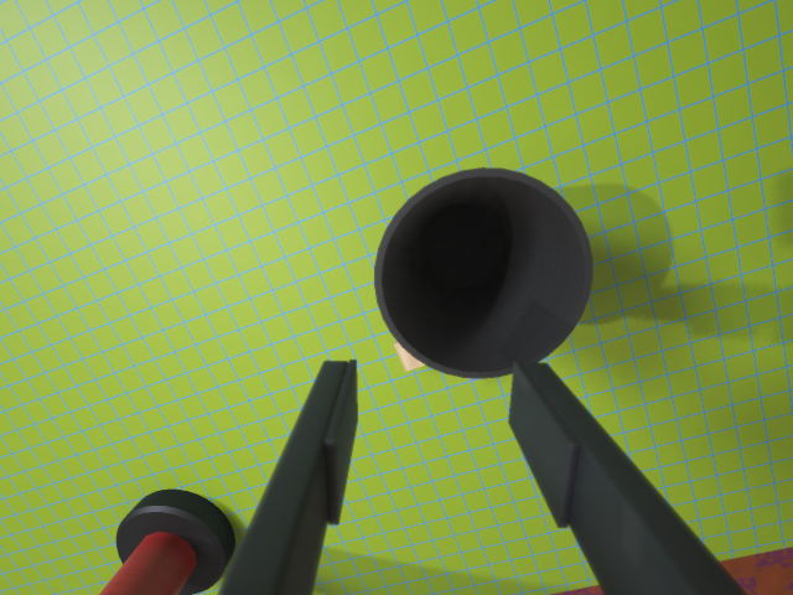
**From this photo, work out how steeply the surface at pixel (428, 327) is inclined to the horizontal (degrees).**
~82 degrees

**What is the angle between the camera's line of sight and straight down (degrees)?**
~16 degrees

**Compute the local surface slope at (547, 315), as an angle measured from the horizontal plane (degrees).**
~83 degrees

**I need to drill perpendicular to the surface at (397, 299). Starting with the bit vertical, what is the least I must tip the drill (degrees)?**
~83 degrees

